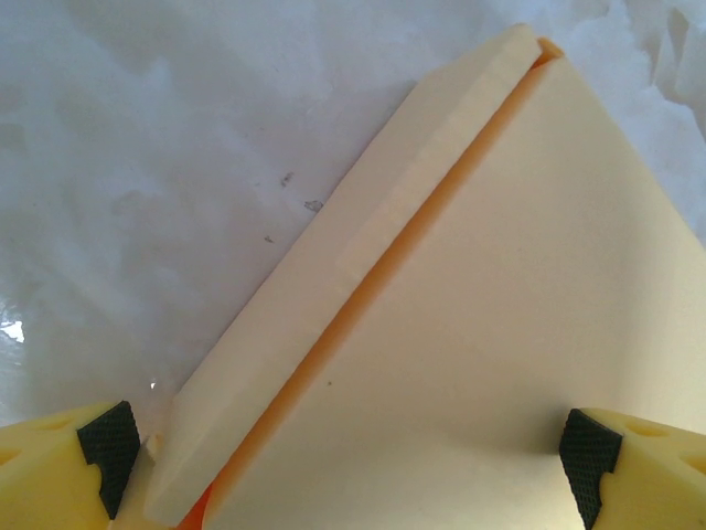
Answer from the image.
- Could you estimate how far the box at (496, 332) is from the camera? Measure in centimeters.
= 8.3
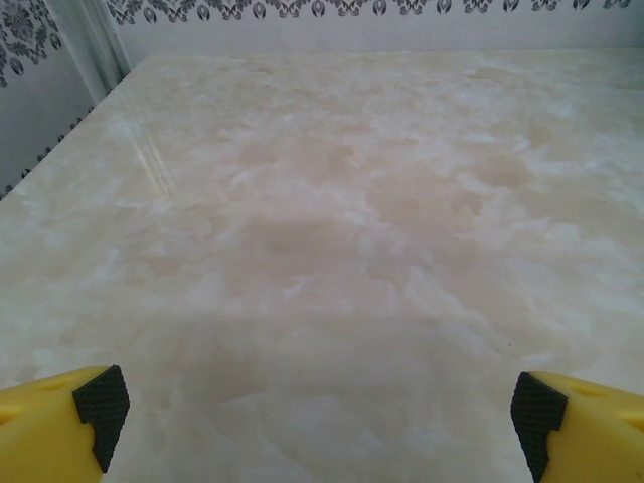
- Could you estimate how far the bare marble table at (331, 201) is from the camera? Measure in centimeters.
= 25.5
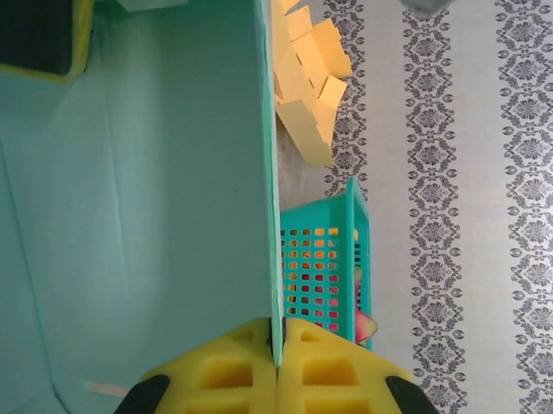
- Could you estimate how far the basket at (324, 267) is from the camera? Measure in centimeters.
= 30.9
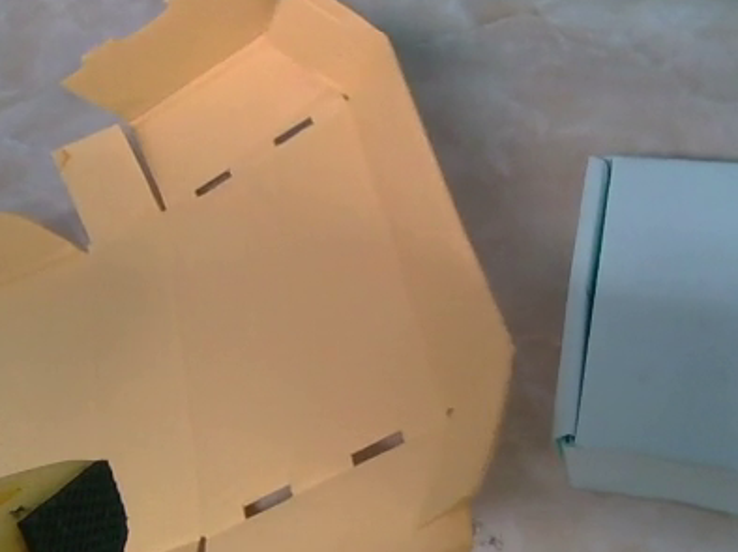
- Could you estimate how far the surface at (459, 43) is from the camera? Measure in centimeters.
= 34.8
